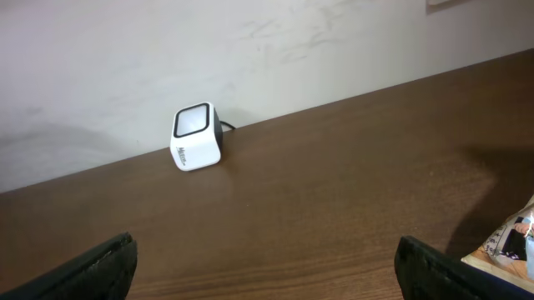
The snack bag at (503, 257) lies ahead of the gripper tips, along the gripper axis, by 3.1 inches.
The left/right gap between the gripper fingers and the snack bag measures 7.0 inches to the right.
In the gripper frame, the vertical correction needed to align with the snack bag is 3.4 inches down.
